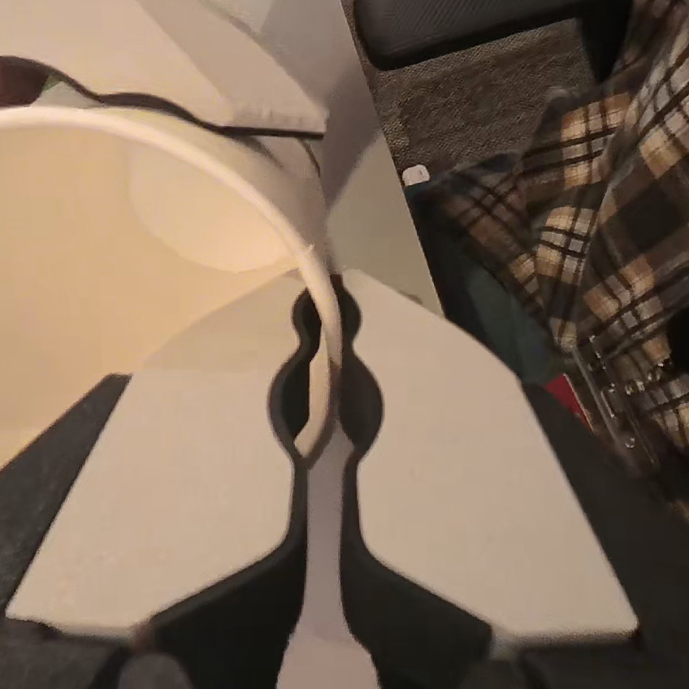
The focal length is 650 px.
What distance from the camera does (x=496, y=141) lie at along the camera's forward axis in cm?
112.5

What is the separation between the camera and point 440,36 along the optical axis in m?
0.39

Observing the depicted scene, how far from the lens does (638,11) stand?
341mm

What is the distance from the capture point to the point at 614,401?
33.1 cm

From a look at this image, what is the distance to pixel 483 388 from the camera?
95 millimetres

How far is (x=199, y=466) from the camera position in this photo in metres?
0.08

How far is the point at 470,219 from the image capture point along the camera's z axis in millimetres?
428

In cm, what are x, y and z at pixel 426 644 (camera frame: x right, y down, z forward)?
(0.9, 3.2, 7.1)

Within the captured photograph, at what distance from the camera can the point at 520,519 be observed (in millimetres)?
76

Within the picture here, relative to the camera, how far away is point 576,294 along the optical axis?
0.35 m
